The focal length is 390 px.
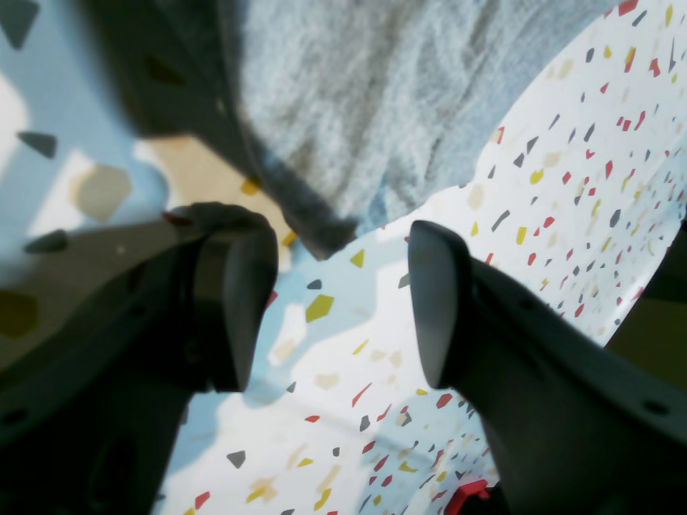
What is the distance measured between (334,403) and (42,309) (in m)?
0.124

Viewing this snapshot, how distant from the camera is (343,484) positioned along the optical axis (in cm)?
21.6

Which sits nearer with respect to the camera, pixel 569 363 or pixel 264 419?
pixel 569 363

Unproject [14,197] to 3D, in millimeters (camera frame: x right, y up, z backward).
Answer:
(-69, 13, -79)

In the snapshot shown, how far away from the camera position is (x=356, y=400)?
0.190 meters

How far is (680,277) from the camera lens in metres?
1.608

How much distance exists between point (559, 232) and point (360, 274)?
0.562 feet

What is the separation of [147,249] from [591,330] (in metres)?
0.423

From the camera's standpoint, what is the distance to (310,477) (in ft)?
0.634

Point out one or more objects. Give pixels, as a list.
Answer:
- T-shirt [371,94]

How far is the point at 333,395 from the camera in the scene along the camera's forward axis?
177 mm

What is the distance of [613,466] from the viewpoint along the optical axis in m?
0.055

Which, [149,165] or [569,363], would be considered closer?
[569,363]

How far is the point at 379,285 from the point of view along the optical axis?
16.5 centimetres

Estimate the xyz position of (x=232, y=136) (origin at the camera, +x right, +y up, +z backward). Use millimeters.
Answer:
(-29, 31, -101)

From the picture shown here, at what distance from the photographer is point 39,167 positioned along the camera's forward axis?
8.0 centimetres

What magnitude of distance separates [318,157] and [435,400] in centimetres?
19.7

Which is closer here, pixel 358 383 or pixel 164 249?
pixel 164 249
